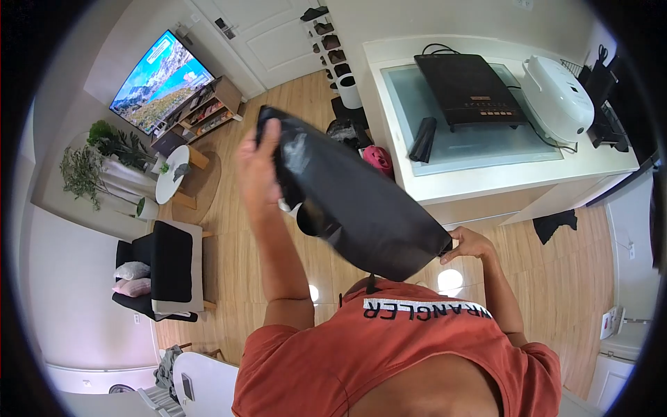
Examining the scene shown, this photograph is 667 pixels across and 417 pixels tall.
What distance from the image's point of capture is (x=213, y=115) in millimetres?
1924

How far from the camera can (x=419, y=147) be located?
0.495 metres

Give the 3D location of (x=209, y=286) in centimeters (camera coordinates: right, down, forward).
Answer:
(-121.0, 61.6, 166.5)

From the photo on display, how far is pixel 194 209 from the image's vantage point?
74.29 inches

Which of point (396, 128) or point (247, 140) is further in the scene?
point (396, 128)

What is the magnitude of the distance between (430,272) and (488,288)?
90.0 centimetres

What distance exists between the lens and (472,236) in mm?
389

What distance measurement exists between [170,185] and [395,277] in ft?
7.140

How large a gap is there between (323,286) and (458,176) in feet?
3.896

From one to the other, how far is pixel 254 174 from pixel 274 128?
0.059 metres

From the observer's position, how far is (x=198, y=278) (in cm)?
144.0

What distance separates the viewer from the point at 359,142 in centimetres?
133.7

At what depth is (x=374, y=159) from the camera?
1040mm

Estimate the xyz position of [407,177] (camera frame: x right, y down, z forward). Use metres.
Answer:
(0.168, -0.106, 0.502)

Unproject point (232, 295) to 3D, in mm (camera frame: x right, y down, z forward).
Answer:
(-892, 628, 1542)

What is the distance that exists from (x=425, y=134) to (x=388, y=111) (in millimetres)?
152

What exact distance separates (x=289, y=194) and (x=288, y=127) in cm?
8.7

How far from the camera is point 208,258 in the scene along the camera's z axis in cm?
170.5

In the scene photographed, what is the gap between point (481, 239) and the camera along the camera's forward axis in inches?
14.76
